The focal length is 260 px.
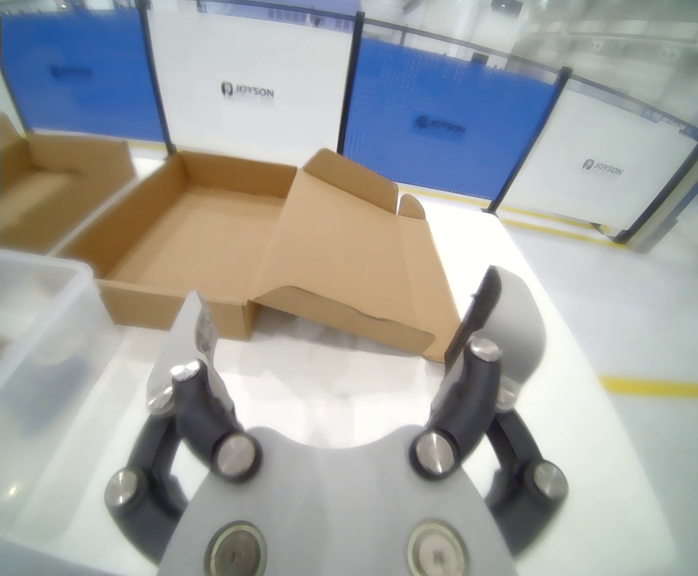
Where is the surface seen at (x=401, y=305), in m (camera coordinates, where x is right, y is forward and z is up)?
(0.077, 0.338, -0.035)

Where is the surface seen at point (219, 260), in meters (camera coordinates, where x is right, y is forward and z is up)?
(-0.174, 0.373, 0.026)

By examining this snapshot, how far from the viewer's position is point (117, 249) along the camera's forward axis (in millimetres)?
343

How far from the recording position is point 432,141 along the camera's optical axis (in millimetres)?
2103

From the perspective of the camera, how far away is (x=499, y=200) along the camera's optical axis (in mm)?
2415

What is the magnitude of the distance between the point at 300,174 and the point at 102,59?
2.673 metres

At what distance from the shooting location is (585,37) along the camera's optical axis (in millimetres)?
1543

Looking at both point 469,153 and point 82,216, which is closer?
point 82,216

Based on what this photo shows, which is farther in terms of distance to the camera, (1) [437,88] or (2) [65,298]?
(1) [437,88]

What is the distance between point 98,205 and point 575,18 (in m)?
2.752

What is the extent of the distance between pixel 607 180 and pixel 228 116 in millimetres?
3432

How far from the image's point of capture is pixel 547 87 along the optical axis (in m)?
1.779

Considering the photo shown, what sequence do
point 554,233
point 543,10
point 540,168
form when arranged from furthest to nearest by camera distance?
point 554,233 → point 540,168 → point 543,10

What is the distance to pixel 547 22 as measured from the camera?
1519 millimetres

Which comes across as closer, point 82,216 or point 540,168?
point 82,216

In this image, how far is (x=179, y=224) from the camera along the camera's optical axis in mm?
415

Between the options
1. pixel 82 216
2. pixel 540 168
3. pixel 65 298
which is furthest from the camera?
pixel 540 168

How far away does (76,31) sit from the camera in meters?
1.656

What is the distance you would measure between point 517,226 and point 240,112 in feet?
8.715

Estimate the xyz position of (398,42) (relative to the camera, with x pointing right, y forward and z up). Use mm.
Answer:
(392, 1678, 1591)

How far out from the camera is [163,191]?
0.407 metres

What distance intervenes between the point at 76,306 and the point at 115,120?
2954 mm

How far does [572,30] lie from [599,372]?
2233 millimetres
